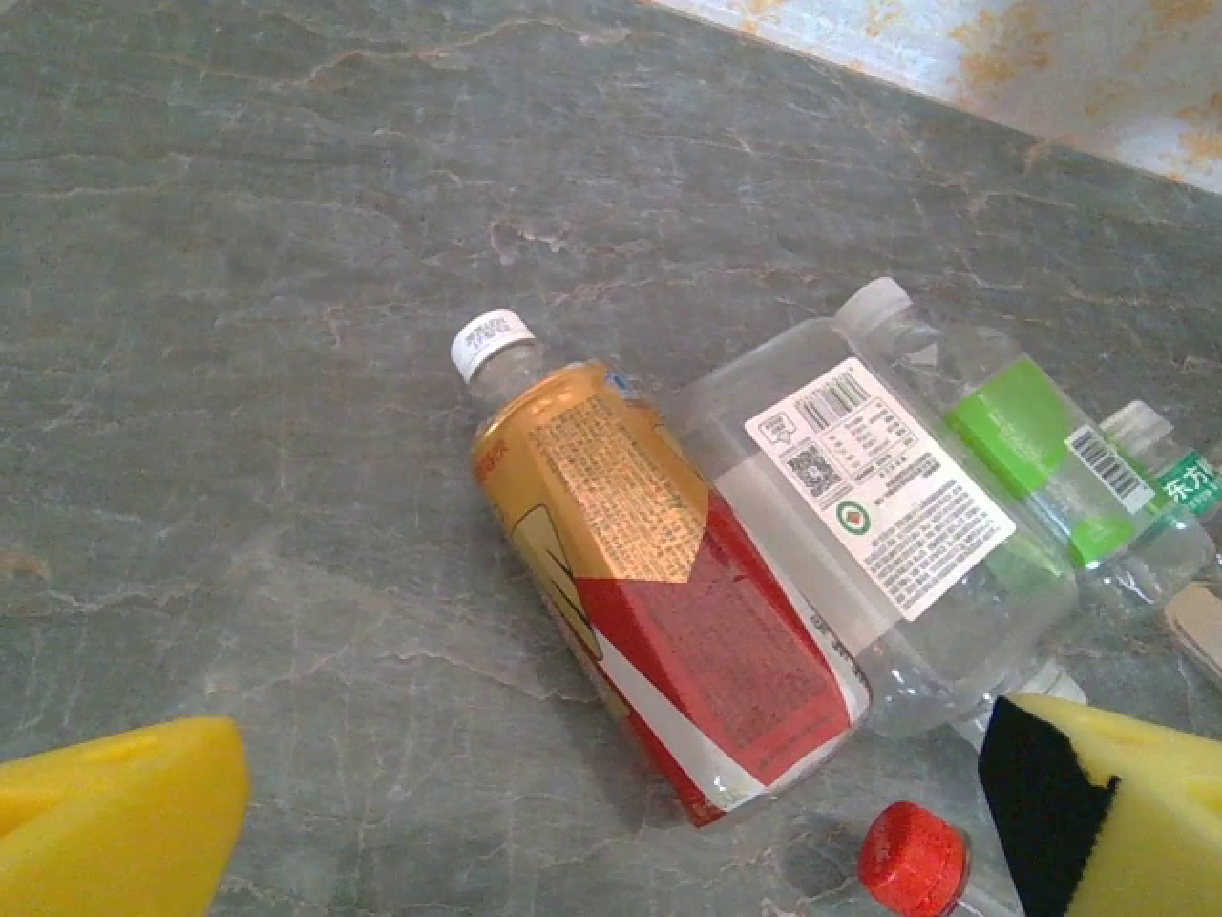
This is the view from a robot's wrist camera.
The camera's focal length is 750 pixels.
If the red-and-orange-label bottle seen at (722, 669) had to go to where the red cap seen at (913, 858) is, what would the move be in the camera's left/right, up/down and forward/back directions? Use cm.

right: 5.5, down: 5.5 and forward: 0.3

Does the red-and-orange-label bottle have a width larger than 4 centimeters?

Yes.

